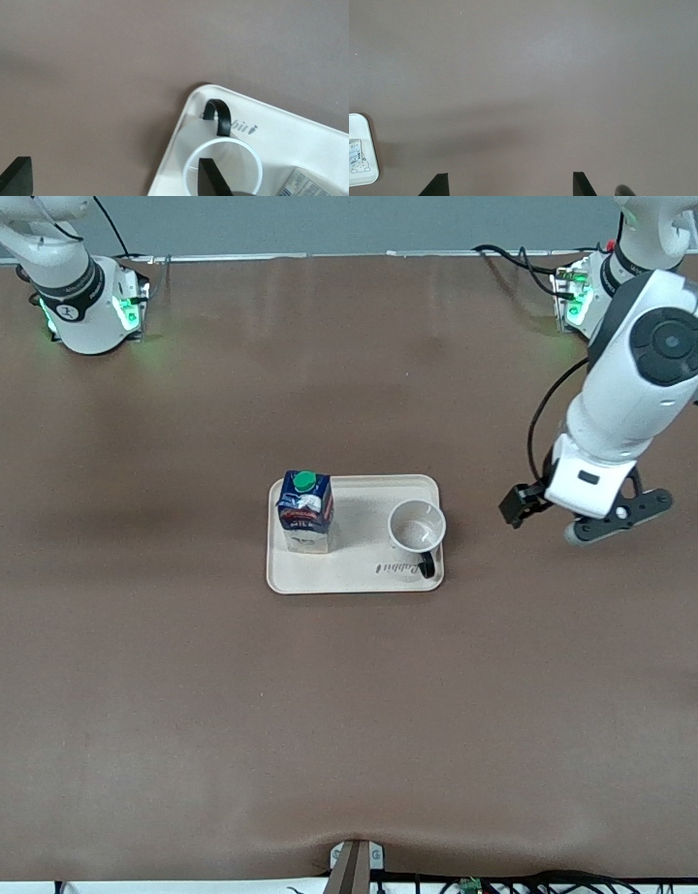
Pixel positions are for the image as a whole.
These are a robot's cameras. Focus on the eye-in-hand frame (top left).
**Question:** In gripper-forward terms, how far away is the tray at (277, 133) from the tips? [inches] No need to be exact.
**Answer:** 10 in

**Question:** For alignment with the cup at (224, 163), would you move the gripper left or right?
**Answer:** Right

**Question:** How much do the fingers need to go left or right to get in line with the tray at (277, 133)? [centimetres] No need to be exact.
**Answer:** Right 22 cm

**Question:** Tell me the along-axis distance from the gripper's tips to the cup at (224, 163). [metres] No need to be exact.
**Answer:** 0.23 m

